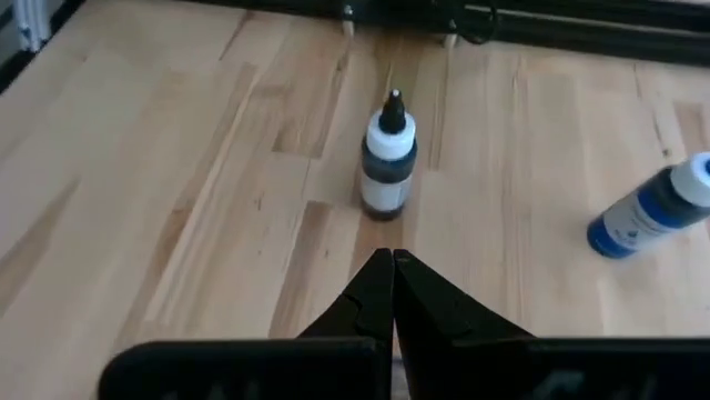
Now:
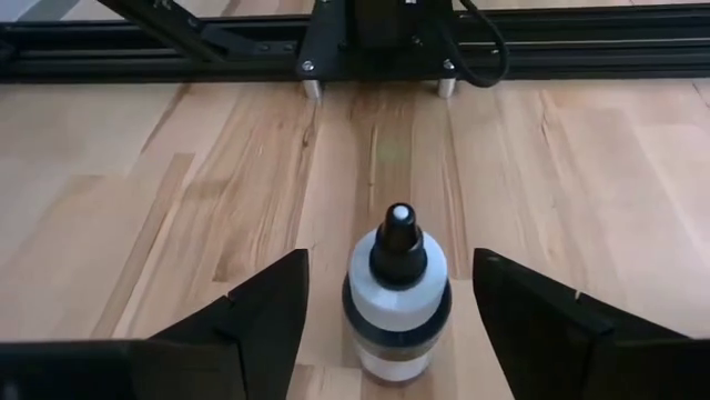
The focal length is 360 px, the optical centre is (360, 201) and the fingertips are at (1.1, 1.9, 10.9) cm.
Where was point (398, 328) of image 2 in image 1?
[389, 157]
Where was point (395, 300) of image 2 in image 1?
[389, 140]
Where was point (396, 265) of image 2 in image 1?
[391, 117]
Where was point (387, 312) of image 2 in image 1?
[385, 146]
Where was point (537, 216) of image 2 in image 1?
[491, 137]
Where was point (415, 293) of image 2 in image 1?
[399, 138]
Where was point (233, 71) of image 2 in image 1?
[287, 5]
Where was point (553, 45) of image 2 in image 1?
[535, 17]
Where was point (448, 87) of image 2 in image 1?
[451, 41]
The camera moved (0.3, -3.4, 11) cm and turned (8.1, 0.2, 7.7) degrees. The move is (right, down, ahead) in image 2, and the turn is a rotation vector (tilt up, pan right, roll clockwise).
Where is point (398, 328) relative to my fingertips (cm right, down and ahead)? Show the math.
Same point in image 1: (389, 157)
Lens distortion: small
With the camera's turn undone = (389, 157) rotated by (-8.1, -0.2, -7.7) degrees = (385, 205)
Parallax in y = 205 − 328 = -123 px
Pixels from centre = 205 − 201 = 4 px
Depth = (focal length × move down − pixels from centre × move ahead) ÷ parallax = (360 × (-3.4) − 4 × 11) ÷ (-123) = (-1224 − 44) ÷ (-123) = -1268 ÷ (-123) = 10.3 cm
Right of the camera = (x − centre x) × depth ÷ focal length = (398 − 360) × 10.3 ÷ 360 = 1.1 cm
Down from the camera = (y − centre y) × depth ÷ focal length = (328 − 201) × 10.3 ÷ 360 = 3.6 cm
Offset = (right, down, depth) − fingertips = (1.1, 3.6, 10.3) − (1.1, 1.9, 10.9) = (0.0, 1.7, -0.6) cm
Between the fingers? maybe
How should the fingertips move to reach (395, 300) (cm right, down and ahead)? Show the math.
Same point in image 1: (389, 140)
Lens distortion: small
With the camera's turn undone = (389, 140) rotated by (-8.1, -0.2, -7.7) degrees = (382, 188)
Parallax in y = 188 − 300 = -112 px
Pixels from centre = 188 − 201 = -13 px
Depth = (focal length × move down − pixels from centre × move ahead) ÷ parallax = (360 × (-3.4) − (-13) × 11) ÷ (-112) = (-1224 − (-143)) ÷ (-112) = -1081 ÷ (-112) = 9.7 cm
Right of the camera = (x − centre x) × depth ÷ focal length = (395 − 360) × 9.7 ÷ 360 = 0.9 cm
Down from the camera = (y − centre y) × depth ÷ focal length = (300 − 201) × 9.7 ÷ 360 = 2.7 cm
Offset = (right, down, depth) − fingertips = (0.9, 2.7, 9.7) − (1.1, 1.9, 10.9) = (-0.2, 0.8, -1.2) cm
Between the fingers? yes
